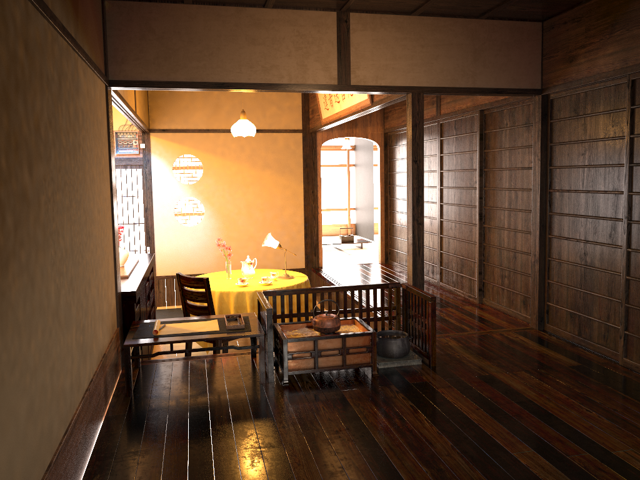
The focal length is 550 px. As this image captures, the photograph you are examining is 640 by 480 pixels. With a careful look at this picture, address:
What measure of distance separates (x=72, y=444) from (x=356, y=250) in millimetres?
7918

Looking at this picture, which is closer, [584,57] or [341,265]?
[584,57]

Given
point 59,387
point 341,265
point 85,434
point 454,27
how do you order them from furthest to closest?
1. point 341,265
2. point 454,27
3. point 85,434
4. point 59,387

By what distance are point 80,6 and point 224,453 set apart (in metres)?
2.45

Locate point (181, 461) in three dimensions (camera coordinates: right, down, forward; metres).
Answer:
(-0.66, 1.14, 2.66)

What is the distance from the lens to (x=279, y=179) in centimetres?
810

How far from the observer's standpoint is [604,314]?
4.11 m

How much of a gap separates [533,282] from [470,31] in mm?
2185

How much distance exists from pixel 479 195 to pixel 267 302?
9.47ft

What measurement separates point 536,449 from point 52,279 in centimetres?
236

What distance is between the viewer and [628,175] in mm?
3747

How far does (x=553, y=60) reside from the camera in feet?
14.7

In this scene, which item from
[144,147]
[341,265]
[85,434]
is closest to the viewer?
[85,434]

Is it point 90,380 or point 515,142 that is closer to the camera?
point 90,380

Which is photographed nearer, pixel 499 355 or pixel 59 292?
pixel 59 292

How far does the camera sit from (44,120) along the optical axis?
85.0 inches

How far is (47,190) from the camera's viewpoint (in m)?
2.17

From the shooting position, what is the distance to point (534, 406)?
127 inches

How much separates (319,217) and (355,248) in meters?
2.34

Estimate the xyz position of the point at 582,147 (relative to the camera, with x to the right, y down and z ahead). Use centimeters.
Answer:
(202, -59, 427)

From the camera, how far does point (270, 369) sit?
366cm

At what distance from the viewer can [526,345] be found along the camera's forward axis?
4367mm

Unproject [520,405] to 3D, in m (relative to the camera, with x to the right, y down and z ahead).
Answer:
(1.17, 1.06, 3.23)
